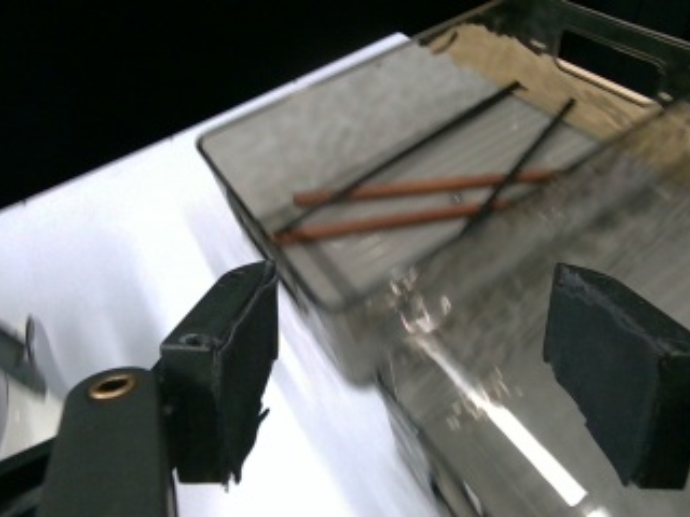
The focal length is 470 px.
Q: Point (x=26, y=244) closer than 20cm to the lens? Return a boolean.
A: False
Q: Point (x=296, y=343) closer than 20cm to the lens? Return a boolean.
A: False
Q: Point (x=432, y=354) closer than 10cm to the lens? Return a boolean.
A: False
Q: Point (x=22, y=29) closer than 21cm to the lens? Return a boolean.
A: False
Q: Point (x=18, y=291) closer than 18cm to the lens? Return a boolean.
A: False
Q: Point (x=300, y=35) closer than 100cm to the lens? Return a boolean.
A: True
